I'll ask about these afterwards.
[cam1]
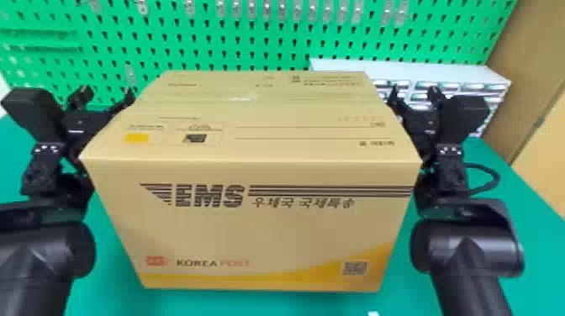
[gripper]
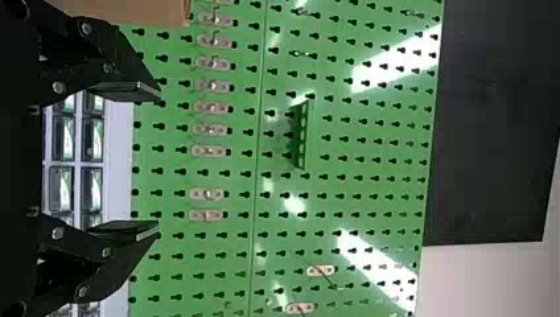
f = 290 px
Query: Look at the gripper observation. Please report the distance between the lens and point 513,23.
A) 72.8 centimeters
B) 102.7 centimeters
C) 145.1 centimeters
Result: B)
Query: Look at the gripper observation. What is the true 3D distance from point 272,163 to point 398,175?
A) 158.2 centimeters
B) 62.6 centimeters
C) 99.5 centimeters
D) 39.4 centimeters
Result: D)
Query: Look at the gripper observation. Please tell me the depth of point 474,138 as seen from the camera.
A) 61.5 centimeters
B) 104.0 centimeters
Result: B)
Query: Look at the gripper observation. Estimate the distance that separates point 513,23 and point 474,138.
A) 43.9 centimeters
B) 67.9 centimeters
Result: A)
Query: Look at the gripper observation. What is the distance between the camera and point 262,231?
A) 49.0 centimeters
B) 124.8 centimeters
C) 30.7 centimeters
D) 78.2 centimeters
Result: D)
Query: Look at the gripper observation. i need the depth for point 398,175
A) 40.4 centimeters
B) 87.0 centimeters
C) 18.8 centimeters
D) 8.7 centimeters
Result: B)
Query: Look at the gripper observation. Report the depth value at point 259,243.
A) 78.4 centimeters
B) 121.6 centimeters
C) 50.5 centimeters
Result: A)
